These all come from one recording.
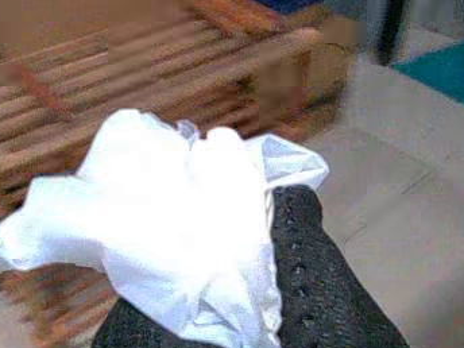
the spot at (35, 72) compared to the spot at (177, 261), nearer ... spot at (177, 261)
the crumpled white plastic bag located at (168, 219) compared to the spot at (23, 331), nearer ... crumpled white plastic bag located at (168, 219)
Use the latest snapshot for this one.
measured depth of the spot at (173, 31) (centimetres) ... 91
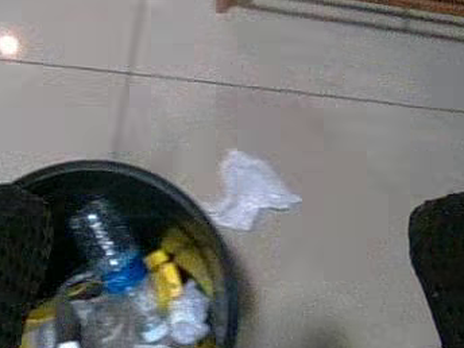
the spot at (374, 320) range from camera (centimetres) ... 70
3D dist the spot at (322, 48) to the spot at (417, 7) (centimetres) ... 15
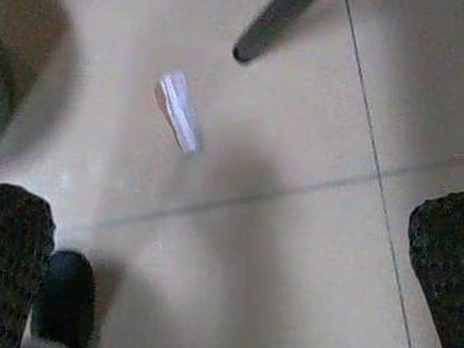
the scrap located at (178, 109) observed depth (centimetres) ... 62
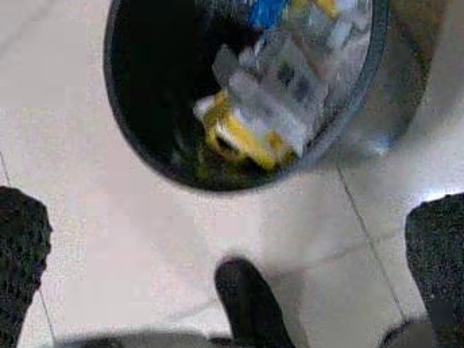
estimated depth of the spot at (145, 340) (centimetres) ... 46
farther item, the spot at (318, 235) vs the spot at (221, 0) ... spot at (318, 235)
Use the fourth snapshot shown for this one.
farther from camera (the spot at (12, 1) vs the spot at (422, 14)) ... spot at (12, 1)
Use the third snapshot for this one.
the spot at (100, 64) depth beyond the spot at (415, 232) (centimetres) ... 51
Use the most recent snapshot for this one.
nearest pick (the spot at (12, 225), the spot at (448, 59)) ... spot at (12, 225)
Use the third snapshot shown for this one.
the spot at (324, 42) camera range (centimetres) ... 67
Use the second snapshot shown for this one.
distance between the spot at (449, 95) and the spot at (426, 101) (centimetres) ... 4
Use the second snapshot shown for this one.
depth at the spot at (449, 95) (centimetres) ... 83
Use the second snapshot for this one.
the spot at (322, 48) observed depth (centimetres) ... 84
